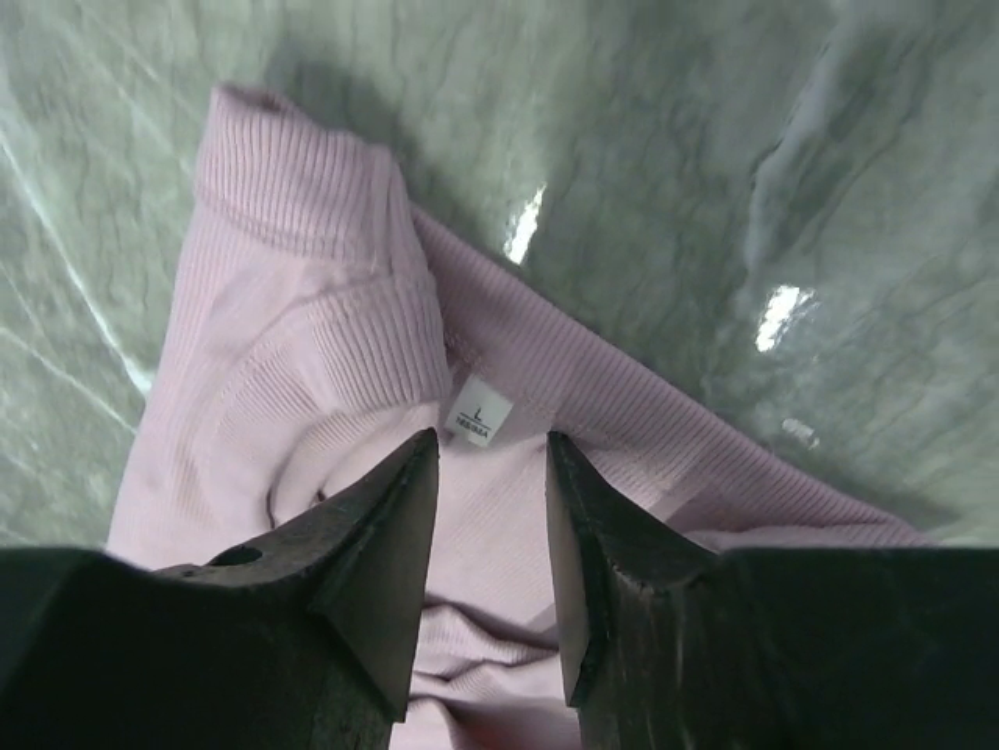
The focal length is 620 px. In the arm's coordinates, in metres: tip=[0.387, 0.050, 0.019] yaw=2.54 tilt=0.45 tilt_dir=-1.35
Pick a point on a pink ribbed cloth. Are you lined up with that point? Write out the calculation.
Pink ribbed cloth: at (312, 313)
Going straight down, the gripper lands at: (498, 434)
Error right in the image ≈ -0.032 m
Error up in the image ≈ 0.038 m
Image right, in the arm's axes = (cos(yaw), sin(yaw)) = (cos(2.54), sin(2.54)) = (-0.824, 0.566)
Image up, in the arm's axes = (-sin(yaw), cos(yaw)) = (-0.566, -0.824)
Move = error right * image right + error up * image up = -0.032 * (-0.824, 0.566) + 0.038 * (-0.566, -0.824) = (0.005, -0.049) m
New position = tip + move = (0.387, 0.050) + (0.005, -0.049) = (0.392, 0.001) m
Length of the move = sqrt(0.005^2 + (-0.049)^2) = 0.049 m
Lined up (within 0.02 m)? 0.049 >= 0.02, so no
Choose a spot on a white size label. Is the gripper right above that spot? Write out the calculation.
White size label: at (479, 414)
Going straight down, the gripper lands at: (498, 434)
Error right in the image ≈ -0.005 m
Error up in the image ≈ 0.005 m
Image right, in the arm's axes = (cos(yaw), sin(yaw)) = (cos(2.54), sin(2.54)) = (-0.824, 0.566)
Image up, in the arm's axes = (-sin(yaw), cos(yaw)) = (-0.566, -0.824)
Move = error right * image right + error up * image up = -0.005 * (-0.824, 0.566) + 0.005 * (-0.566, -0.824) = (0.001, -0.007) m
New position = tip + move = (0.387, 0.050) + (0.001, -0.007) = (0.388, 0.043) m
Length of the move = sqrt(0.001^2 + (-0.007)^2) = 0.007 m
Lined up (within 0.02 m)? 0.007 < 0.02, so yes
